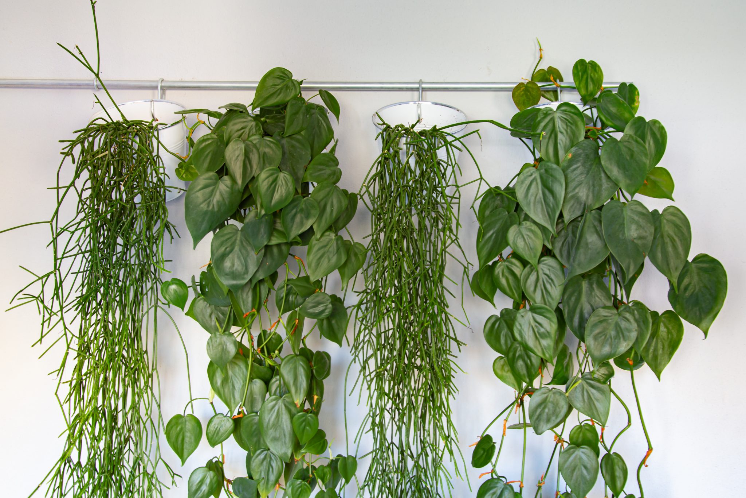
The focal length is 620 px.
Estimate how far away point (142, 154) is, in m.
0.999
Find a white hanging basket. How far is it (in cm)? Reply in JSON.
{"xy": [165, 134], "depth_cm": 104.1}
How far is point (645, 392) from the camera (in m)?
1.077
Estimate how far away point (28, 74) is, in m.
1.161
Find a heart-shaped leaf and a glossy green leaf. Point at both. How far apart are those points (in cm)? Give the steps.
Heart-shaped leaf: pixel (700, 291), depth ≈ 93.9 cm
Glossy green leaf: pixel (628, 233), depth ≈ 90.6 cm
Difference across the image ≈ 15.1 cm
Depth difference = 93.9 - 90.6 = 3.3 cm
Total distance = √(difference across the image² + depth difference²) = √(15.1² + 3.3²) = 15.5 cm
